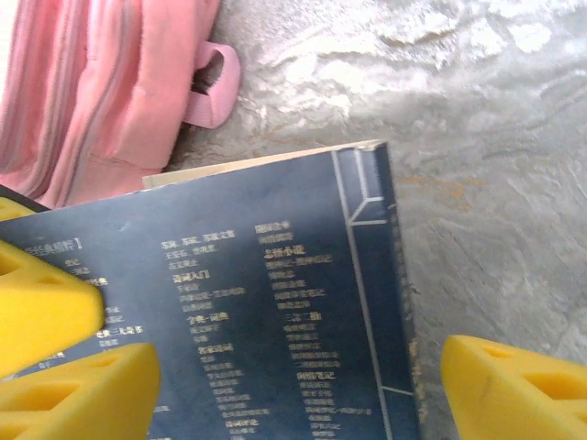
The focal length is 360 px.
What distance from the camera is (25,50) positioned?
26.0 cm

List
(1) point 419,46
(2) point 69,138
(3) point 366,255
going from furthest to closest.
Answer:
(2) point 69,138
(1) point 419,46
(3) point 366,255

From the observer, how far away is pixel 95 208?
0.10m

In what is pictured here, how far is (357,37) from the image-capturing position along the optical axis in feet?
0.67

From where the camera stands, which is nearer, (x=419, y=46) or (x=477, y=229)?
(x=477, y=229)

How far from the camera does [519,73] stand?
0.489 feet

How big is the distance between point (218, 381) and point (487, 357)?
0.07 meters

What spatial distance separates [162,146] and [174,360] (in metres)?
0.21

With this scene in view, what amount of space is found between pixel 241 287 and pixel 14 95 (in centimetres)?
28.3

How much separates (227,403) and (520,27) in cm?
18.7

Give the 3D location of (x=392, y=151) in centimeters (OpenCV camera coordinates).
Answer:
(4.9, -3.5, 18.0)

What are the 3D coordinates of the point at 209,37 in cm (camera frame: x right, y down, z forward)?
(-7.1, -15.3, 29.6)

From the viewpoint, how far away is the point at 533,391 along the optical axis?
6.3 cm

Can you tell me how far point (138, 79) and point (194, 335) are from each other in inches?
8.33

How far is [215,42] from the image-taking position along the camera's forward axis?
29.1cm

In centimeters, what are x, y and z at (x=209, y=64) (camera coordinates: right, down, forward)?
(-6.6, -12.2, 27.8)

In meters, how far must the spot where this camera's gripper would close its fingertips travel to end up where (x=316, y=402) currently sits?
0.02

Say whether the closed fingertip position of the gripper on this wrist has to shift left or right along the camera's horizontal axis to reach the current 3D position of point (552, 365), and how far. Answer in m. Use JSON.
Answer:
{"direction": "right", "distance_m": 0.052}

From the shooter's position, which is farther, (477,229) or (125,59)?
(125,59)

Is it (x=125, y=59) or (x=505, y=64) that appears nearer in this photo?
(x=505, y=64)

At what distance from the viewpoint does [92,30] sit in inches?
9.51

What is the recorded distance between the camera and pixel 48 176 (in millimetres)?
289

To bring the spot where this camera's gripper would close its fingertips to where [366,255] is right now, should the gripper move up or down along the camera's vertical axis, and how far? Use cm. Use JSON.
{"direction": "up", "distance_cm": 2.7}

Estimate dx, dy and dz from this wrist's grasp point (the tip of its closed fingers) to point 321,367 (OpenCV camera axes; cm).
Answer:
(0.6, 0.5, 0.5)

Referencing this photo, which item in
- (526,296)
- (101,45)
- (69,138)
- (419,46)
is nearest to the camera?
(526,296)

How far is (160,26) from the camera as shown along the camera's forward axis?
24.1 centimetres
